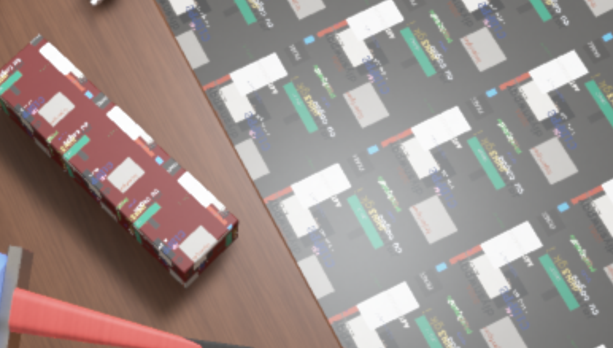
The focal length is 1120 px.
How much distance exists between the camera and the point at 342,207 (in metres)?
1.401

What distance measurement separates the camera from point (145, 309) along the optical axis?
70.6 cm

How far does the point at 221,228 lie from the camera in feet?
2.249

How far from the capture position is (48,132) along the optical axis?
698 millimetres

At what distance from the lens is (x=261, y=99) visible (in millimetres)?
1441
